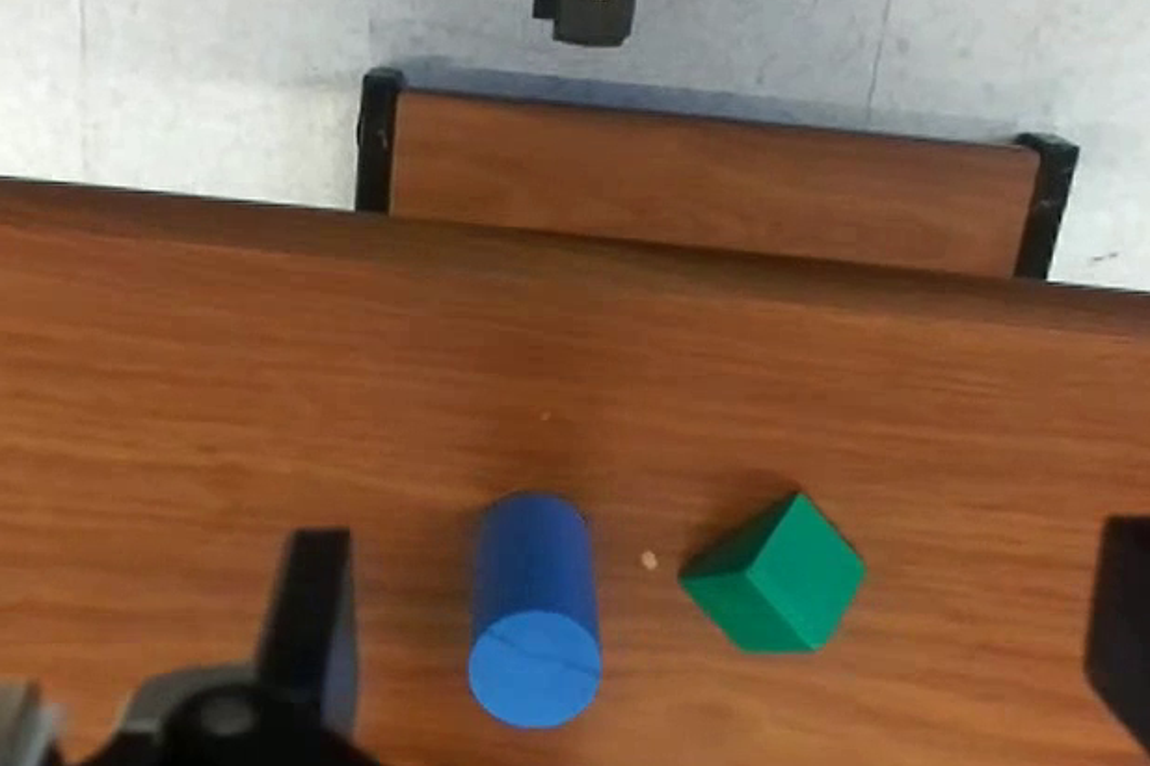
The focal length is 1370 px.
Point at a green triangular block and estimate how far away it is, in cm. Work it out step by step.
Pixel: (778, 579)
Edge pixels: (722, 633), (838, 533)
Span in the image = √((838 − 722)² + (633 − 533)²) = 153 px
Real span ≈ 3.9 cm
Distance from the camera = focal length × real span / span in the image = 1370 × 3.9 / 153 = 34.9 cm
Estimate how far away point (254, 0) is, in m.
1.032
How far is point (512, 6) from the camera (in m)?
1.021
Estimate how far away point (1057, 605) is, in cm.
35.5
